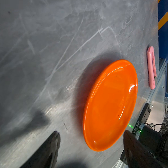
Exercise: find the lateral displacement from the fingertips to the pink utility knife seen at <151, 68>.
right 0.182 meters
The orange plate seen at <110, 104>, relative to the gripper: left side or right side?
right
